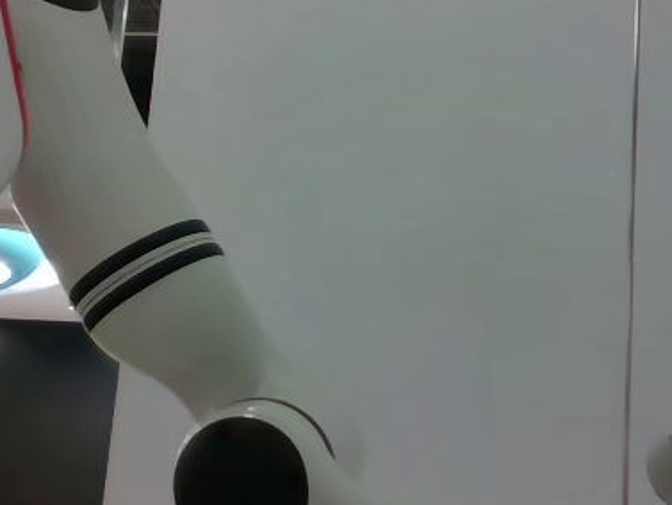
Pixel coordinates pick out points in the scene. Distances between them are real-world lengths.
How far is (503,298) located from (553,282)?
0.037m

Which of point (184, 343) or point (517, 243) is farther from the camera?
point (517, 243)

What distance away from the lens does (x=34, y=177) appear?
1.406 ft

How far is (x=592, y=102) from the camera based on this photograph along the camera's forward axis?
767 millimetres

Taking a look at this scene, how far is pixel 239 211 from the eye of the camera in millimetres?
785

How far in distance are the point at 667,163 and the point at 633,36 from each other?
0.096 m

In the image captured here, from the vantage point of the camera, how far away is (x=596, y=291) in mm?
749

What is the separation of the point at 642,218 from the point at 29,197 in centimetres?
46.3

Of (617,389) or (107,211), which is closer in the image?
(107,211)

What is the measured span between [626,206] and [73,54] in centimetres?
45.1

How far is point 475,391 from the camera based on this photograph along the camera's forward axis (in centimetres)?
74.8

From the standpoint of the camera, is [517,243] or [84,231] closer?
[84,231]

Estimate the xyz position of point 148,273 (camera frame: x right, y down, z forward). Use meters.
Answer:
(-0.074, 0.008, 0.434)

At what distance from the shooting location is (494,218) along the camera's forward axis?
0.764m

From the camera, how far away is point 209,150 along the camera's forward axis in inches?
31.32

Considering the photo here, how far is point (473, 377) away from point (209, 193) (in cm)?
23.2

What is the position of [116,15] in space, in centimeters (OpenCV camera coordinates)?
(-67.9, -73.8, 340.1)

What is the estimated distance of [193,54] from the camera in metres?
0.811

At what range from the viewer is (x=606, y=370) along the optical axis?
2.433ft

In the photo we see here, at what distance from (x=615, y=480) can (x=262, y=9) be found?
1.391ft

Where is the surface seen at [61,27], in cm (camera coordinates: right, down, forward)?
(-10.6, -8.7, 42.4)
